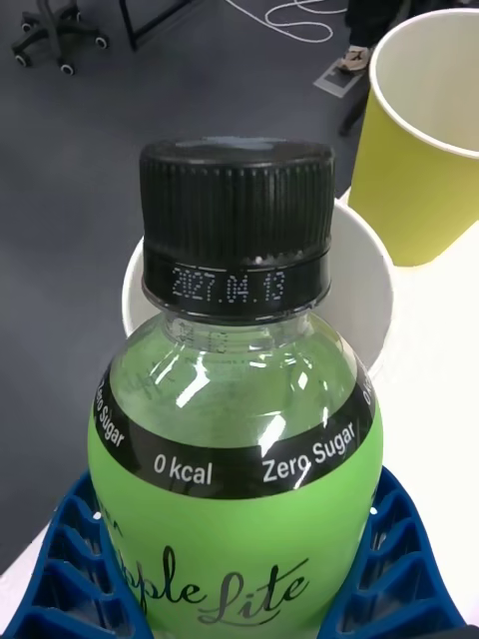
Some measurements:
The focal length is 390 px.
**Question:** closer to camera: the point at (134, 247) or the point at (67, 91)?
**Answer:** The point at (134, 247)

**Question:** Which one is closer up, the point at (344, 144) or the point at (312, 42)?
**Answer:** The point at (344, 144)

**Question:** how far apart the point at (71, 468) and the point at (328, 91)
Roughly is fine.
**Answer:** 1.9 m

**Question:** How much distance separates the camera from the point at (328, 91)? Roughly is fine.
**Answer:** 1.8 m

**Question:** How far are the point at (312, 42) and the point at (67, 91) from each other? Roughly is fine.
**Answer:** 1.2 m

**Question:** Say which is more distant from the camera: the point at (185, 119) or the point at (71, 468).
**Answer:** The point at (185, 119)

